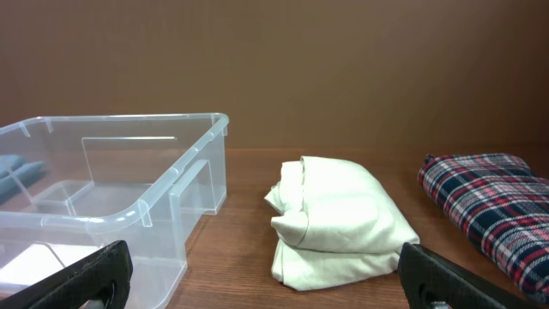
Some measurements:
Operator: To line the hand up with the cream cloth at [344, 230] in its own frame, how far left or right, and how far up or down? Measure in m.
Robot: right by 0.070 m and down by 0.111 m
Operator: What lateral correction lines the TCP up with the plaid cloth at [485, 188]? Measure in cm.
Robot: right by 25.2 cm
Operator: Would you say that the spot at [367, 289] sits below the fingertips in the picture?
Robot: yes
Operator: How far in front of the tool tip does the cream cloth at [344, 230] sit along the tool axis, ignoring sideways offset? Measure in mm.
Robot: 145 mm
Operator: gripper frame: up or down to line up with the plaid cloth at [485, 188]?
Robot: down
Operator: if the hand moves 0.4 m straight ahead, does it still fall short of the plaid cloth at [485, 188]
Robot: no
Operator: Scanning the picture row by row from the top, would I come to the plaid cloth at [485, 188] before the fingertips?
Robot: yes
